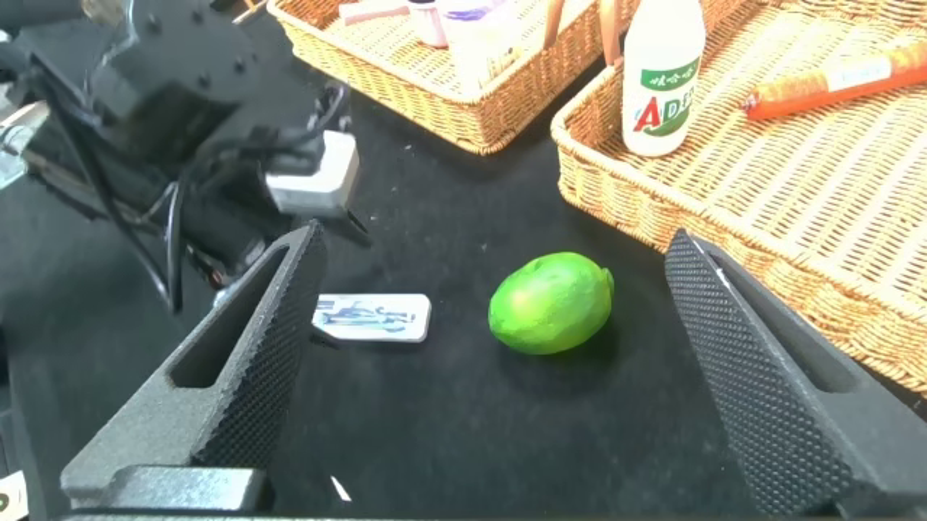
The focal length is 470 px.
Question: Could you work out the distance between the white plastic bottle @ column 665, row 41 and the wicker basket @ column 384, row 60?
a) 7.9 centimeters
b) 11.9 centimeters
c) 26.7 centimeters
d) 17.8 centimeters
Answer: c

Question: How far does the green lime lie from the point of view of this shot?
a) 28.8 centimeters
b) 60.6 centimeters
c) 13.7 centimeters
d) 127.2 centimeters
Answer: a

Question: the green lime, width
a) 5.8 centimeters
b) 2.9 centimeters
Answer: a

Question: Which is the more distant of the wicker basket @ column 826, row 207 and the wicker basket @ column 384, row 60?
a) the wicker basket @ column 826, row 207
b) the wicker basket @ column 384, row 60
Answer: b

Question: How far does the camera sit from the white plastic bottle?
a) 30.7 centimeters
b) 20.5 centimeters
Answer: a

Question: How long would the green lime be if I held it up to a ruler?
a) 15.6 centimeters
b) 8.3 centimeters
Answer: b

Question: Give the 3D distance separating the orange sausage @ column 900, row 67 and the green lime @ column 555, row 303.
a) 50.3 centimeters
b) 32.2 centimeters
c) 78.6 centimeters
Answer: b

